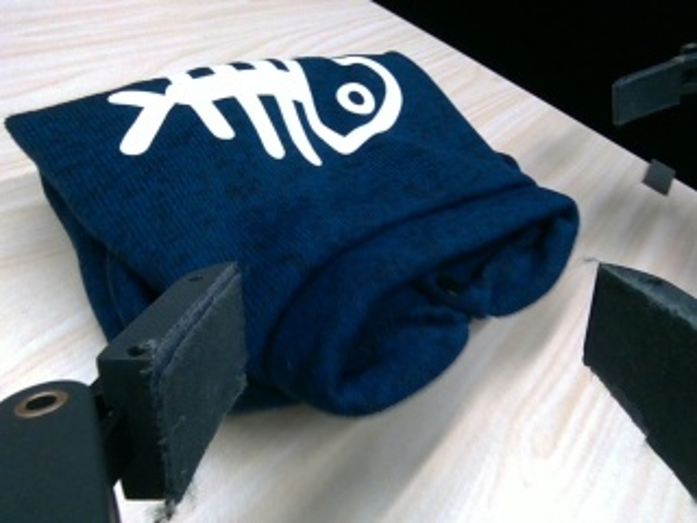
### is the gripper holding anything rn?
Nothing, the jaws look open.

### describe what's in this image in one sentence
A folded dark blue garment with a white fish-skeleton print lies on a light wood-grain surface, with black gripper fingers in the foreground.

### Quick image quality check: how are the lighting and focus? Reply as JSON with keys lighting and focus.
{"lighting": "bright on the work surface, dark background", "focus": "slightly soft"}

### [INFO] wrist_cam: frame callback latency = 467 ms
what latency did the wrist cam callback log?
The logged frame callback latency was 467 ms.

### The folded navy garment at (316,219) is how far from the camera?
~16.4 cm.

